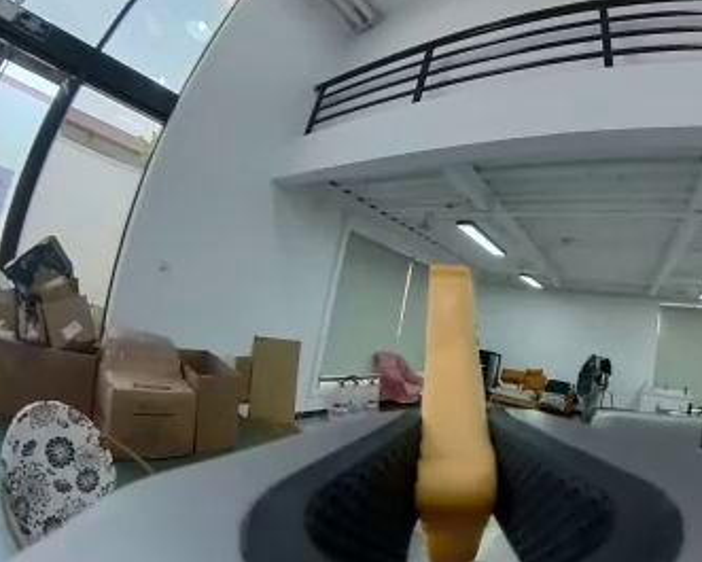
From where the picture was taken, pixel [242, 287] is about 3.34m away.
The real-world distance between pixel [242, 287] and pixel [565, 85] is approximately 3.24m.
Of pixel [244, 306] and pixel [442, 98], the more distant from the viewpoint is pixel [244, 306].
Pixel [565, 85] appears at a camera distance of 1.35m.
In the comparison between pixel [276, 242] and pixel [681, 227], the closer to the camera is pixel [681, 227].
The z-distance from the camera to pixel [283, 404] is 3.59m.
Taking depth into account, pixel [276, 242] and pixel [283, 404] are 1.77m apart.
